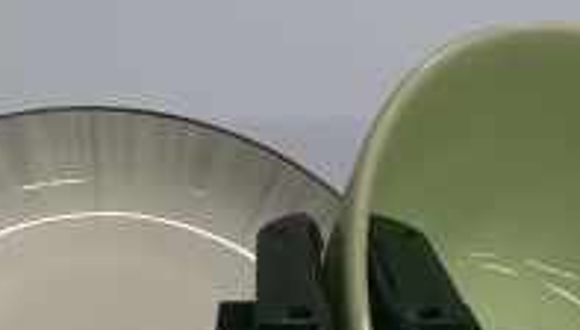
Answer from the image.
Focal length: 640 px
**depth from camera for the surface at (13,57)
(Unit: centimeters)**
around 24.5 centimeters

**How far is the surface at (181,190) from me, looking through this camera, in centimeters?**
around 20.6 centimeters

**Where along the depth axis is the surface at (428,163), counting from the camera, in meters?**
around 0.121 meters

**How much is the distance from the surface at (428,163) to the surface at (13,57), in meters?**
around 0.185 meters

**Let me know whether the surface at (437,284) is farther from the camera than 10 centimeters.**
no

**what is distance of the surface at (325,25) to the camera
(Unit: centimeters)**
around 31.0 centimeters

